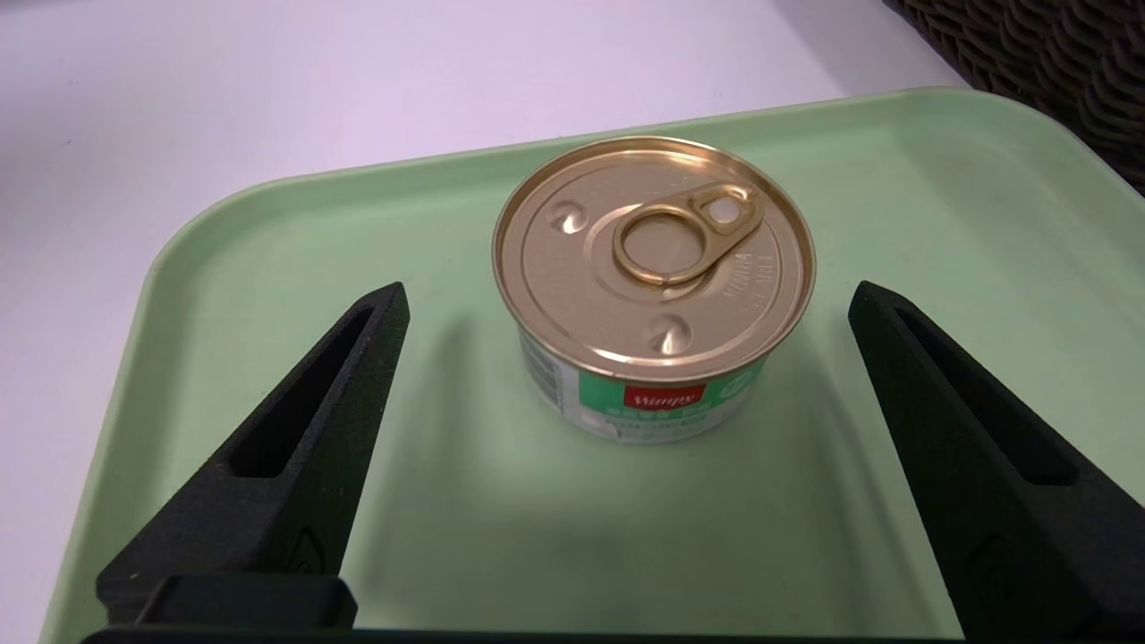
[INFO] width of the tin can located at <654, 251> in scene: 6.5 centimetres.
